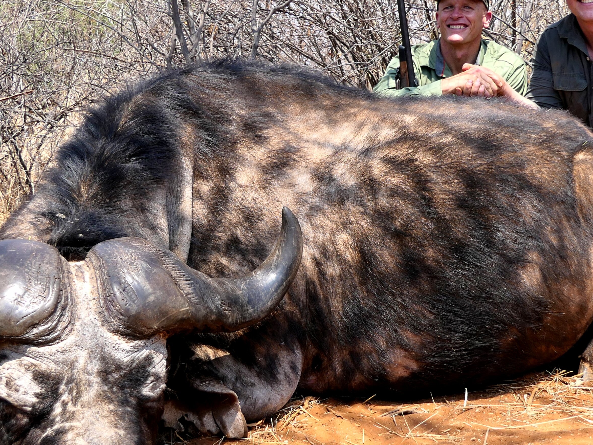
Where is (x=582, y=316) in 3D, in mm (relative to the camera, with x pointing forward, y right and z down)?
(4387, 1506, 500)

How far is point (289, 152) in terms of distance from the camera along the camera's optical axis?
4148 millimetres

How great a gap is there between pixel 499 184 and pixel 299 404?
152 cm

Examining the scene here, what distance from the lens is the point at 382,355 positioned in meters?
4.07

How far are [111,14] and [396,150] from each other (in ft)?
16.8

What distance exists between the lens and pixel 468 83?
5.47 metres

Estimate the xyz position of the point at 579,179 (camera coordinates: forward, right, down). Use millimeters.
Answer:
(4437, 1505, -224)

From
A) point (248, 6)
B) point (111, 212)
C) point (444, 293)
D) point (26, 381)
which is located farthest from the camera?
point (248, 6)

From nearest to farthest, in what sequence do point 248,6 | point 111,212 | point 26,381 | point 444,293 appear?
1. point 26,381
2. point 111,212
3. point 444,293
4. point 248,6

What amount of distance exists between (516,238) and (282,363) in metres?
1.37

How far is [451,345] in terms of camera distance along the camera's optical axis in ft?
13.5

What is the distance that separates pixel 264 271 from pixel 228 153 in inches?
39.2

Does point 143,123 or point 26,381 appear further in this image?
point 143,123

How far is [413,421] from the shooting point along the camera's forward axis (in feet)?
12.6

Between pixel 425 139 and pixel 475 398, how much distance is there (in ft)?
4.47

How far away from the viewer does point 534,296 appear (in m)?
4.21

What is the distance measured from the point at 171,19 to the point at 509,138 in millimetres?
3925

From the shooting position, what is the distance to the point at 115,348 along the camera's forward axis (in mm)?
2798

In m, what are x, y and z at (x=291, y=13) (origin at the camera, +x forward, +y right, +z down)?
(7.00, -0.05, -1.78)

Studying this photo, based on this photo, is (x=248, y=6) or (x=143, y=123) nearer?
(x=143, y=123)

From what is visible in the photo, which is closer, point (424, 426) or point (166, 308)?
point (166, 308)

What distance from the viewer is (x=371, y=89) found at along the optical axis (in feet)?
24.7

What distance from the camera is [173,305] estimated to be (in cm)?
288
